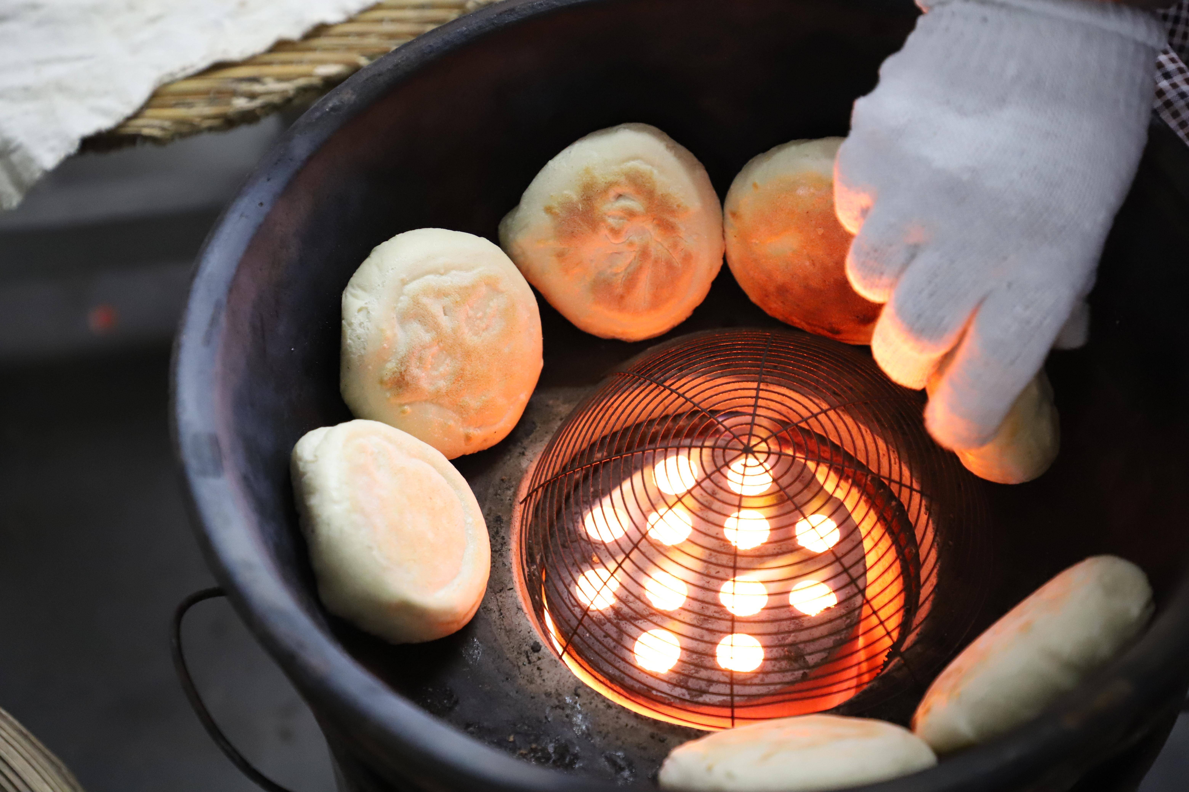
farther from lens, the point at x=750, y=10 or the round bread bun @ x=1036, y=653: The point at x=750, y=10.
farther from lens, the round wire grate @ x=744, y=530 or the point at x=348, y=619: The round wire grate @ x=744, y=530.
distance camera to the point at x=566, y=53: 583 mm.
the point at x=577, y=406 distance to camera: 623 mm.
